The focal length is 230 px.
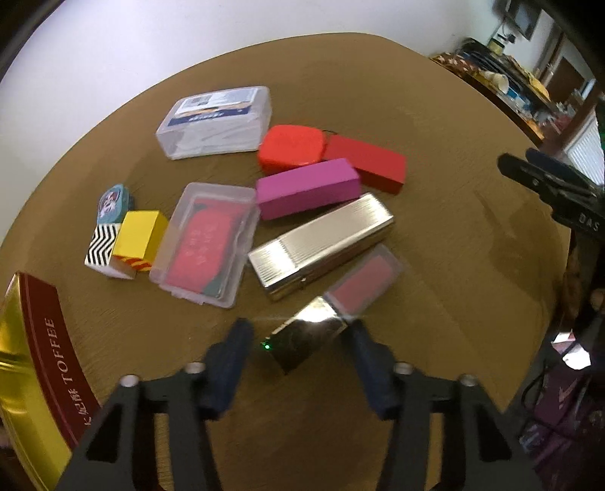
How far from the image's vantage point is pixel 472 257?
14.6 centimetres

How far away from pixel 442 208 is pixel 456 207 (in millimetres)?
17

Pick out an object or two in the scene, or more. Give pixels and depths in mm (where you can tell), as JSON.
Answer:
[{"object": "toffee tin", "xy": [41, 363]}, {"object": "table", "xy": [435, 272], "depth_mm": 141}]

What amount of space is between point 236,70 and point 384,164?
26.2 centimetres

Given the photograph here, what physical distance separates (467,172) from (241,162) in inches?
8.44

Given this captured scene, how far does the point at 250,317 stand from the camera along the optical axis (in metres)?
0.132

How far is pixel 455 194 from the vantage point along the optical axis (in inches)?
6.52

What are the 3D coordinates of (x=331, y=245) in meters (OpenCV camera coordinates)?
(0.017, -0.007, 0.124)

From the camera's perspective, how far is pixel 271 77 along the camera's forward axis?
22.6cm

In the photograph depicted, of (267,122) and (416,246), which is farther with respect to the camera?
(267,122)

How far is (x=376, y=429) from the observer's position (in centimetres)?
10.8

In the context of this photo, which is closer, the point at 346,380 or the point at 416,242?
the point at 346,380

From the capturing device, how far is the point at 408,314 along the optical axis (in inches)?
5.18

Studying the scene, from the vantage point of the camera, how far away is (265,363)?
12.3cm

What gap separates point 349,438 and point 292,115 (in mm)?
262

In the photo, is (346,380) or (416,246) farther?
(416,246)

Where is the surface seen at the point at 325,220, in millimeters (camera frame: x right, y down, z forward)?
(16, -22, 132)

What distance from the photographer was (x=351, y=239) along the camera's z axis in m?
0.125
